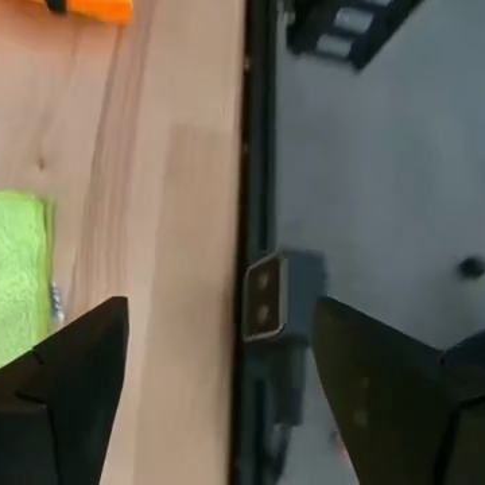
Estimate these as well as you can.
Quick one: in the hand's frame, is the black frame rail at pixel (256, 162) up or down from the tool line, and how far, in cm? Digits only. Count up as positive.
0.7
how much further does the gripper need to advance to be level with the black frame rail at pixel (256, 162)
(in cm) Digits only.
20.9
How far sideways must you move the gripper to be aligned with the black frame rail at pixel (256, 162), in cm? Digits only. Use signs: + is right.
4.2
